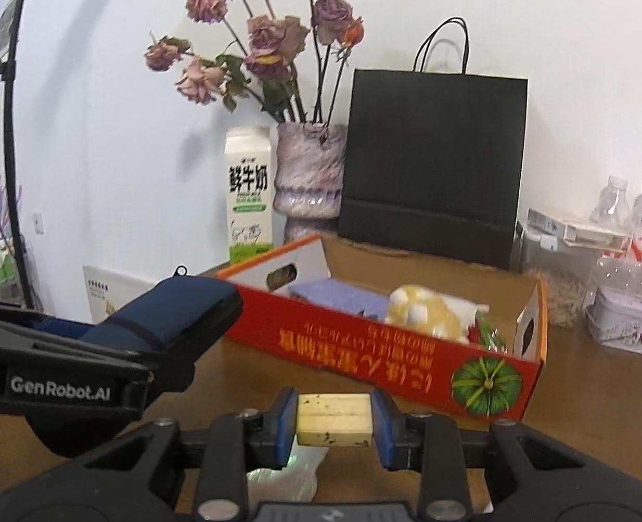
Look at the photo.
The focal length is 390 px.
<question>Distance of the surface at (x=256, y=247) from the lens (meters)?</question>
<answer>0.609 m</answer>
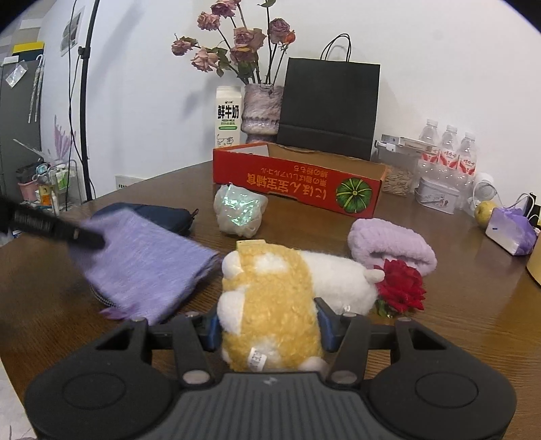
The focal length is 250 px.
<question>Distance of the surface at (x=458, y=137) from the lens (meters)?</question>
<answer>0.516 m</answer>
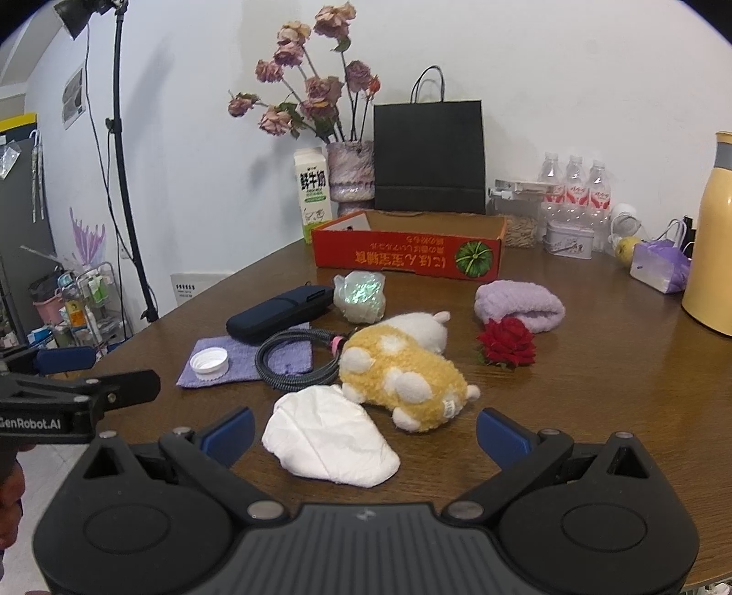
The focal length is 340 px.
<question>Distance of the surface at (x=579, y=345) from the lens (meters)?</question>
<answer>0.326 m</answer>
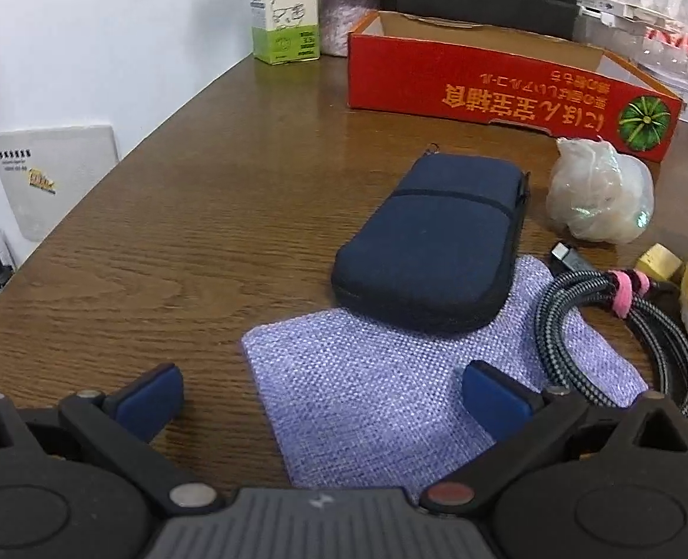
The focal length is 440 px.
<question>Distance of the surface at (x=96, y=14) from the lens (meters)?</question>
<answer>0.619 m</answer>
